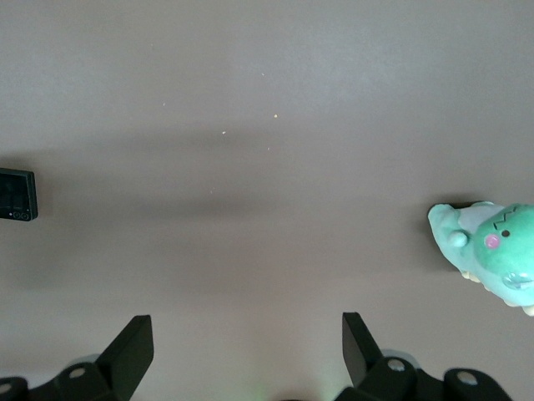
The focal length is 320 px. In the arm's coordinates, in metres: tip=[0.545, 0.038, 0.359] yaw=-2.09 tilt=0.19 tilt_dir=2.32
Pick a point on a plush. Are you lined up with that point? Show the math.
Plush: pixel (485, 237)
Spot straight below the gripper: (272, 173)
Gap right in the picture ≈ 0.264 m
Gap up in the picture ≈ -0.052 m
Picture right, in the arm's axes = (cos(yaw), sin(yaw)) = (cos(-2.09), sin(-2.09)) = (-0.496, -0.868)
Picture up, in the arm's axes = (-sin(yaw), cos(yaw)) = (0.868, -0.496)
Move = gap right * picture right + gap up * picture up = 0.264 * (-0.496, -0.868) + (-0.052) * (0.868, -0.496) = (-0.176, -0.203) m
New position = tip + move = (0.545, 0.038) + (-0.176, -0.203) = (0.369, -0.165) m
Length of the move = sqrt((-0.176)^2 + (-0.203)^2) = 0.269 m
Lined up (within 0.02 m)? 0.269 >= 0.02, so no
